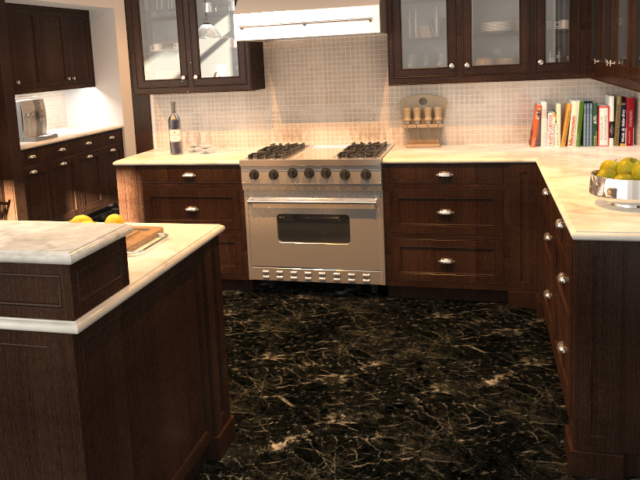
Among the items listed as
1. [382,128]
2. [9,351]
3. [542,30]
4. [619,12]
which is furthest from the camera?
[382,128]

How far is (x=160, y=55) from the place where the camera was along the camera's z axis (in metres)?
4.69

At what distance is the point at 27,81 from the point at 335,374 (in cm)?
446

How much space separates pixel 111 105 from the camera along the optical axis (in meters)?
7.35

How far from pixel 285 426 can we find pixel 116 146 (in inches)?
199

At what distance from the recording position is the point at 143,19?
465cm

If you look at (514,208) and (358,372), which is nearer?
(358,372)

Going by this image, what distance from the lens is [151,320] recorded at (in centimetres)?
225

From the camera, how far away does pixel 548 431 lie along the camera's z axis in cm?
295

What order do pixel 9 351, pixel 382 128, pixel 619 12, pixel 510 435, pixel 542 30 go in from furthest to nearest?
pixel 382 128, pixel 542 30, pixel 619 12, pixel 510 435, pixel 9 351

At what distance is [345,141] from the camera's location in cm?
486

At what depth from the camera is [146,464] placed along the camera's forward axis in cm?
226

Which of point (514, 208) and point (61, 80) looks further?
point (61, 80)

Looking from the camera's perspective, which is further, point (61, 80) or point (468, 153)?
point (61, 80)

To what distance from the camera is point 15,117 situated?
5.55 metres

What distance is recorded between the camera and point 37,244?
1820 millimetres

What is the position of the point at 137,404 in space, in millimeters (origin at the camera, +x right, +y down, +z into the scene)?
(-565, 506, 2184)

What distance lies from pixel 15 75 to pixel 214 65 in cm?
251

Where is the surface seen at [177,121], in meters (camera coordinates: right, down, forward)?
(-1.00, -0.83, 4.74)

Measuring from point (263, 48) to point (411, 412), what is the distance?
282 cm

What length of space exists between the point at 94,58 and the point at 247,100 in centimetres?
316

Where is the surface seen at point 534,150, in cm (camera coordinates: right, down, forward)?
(133, -56, 429)

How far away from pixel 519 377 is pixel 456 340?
1.60ft
